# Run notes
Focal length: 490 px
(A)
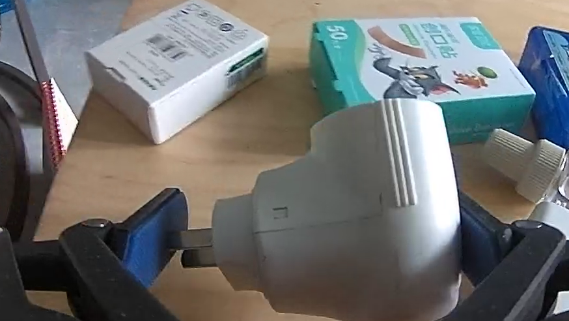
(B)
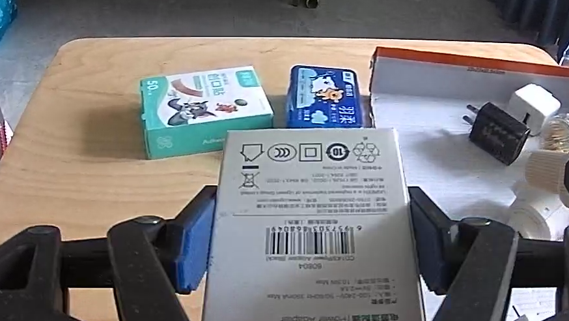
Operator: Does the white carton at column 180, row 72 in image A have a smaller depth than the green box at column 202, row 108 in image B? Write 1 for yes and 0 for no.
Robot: 1
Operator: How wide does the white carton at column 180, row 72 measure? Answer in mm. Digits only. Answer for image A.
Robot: 82
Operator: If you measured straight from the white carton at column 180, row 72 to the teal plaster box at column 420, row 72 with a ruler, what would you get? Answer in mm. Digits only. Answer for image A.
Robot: 116
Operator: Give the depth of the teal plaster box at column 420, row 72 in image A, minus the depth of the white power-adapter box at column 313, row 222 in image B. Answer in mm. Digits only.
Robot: 111
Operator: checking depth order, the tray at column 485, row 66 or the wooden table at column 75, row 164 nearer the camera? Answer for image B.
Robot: wooden table
